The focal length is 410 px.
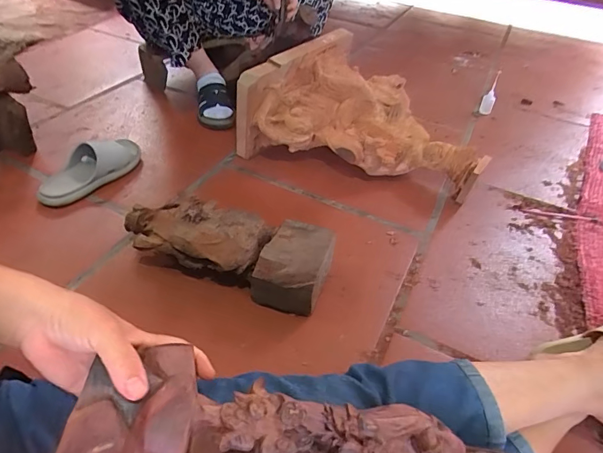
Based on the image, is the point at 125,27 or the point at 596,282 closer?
the point at 596,282

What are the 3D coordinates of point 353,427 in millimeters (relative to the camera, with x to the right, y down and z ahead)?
(41, 160, 327)

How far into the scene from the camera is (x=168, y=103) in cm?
122.2

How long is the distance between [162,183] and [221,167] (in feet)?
0.48

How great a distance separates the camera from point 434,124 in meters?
1.17

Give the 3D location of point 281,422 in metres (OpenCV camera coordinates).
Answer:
(-0.015, 0.148, 0.307)

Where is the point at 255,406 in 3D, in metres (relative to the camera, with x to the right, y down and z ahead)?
(-0.035, 0.134, 0.304)

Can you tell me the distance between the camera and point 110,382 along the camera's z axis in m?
0.30

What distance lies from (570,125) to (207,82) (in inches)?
41.93

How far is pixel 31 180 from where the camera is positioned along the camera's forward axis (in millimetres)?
924

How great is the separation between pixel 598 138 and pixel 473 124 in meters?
0.34

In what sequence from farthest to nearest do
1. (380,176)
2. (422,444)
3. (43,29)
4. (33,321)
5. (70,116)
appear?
(43,29) > (70,116) > (380,176) > (422,444) > (33,321)

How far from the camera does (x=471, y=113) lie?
1242mm

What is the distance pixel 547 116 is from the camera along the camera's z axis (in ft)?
4.08

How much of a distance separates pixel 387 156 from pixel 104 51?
3.715 ft

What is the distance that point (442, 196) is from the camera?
0.94m

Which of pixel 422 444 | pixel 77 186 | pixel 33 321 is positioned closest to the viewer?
pixel 33 321

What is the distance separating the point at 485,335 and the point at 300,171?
1.812 feet

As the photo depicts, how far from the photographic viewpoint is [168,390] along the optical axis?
30.2 cm

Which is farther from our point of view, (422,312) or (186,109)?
(186,109)

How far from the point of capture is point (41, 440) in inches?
12.83

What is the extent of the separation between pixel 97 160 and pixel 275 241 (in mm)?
523

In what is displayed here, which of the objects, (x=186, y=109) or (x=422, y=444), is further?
(x=186, y=109)
